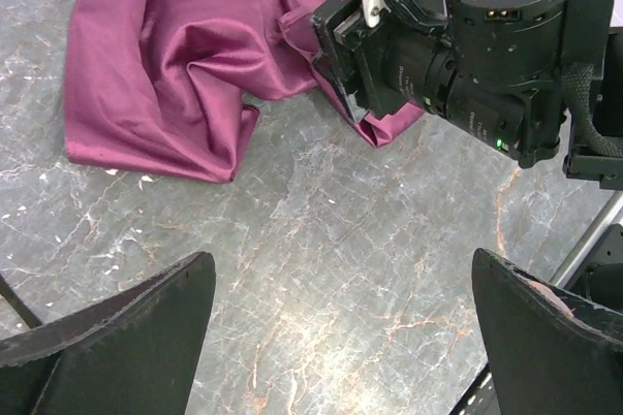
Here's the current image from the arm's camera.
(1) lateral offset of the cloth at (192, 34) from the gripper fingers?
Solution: left: 0.116 m
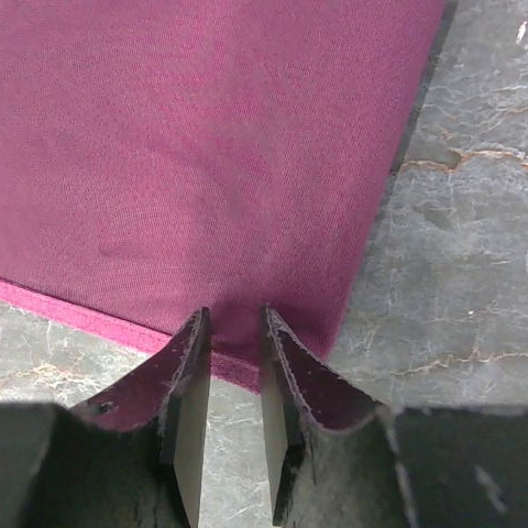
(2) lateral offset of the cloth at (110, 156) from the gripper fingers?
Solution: left: 0.040 m
